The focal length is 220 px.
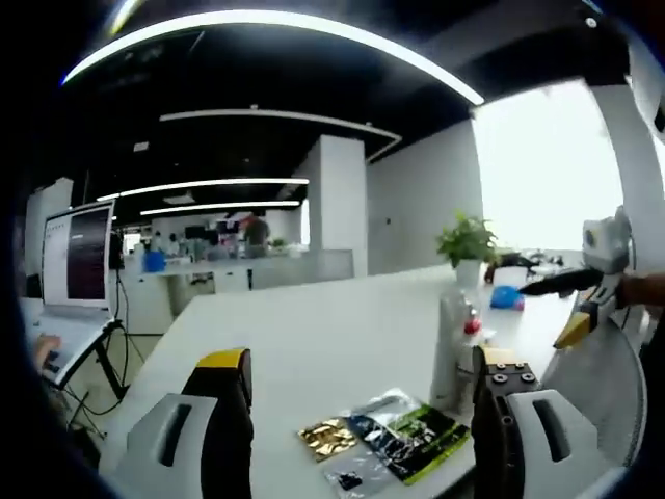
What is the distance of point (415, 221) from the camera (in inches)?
118.20

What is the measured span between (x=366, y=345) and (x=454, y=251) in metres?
0.756

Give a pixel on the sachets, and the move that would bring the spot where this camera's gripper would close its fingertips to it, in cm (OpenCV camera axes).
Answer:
(384, 442), offset (4.1, 18.1, 7.5)

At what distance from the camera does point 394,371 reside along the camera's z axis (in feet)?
1.224

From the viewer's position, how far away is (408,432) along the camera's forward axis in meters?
0.211

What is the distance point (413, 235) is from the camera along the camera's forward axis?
119.64 inches

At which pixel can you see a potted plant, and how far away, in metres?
(468, 247), 0.972 metres

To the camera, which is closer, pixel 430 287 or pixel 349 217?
pixel 430 287

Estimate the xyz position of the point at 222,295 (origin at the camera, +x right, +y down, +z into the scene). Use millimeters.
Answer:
(-665, 201, 961)

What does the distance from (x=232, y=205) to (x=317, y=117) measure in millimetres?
3452

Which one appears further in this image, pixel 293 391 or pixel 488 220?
pixel 488 220

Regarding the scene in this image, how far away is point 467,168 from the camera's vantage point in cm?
226.9

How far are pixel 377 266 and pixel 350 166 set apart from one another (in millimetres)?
1658

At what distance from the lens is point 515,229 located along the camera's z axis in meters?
1.846

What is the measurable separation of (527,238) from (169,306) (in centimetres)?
413.2

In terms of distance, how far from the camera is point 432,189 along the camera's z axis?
2.717 m

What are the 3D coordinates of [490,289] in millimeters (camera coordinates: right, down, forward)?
(624, 153, 862)

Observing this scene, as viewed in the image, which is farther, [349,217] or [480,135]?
[349,217]

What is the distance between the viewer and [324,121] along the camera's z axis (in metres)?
2.352
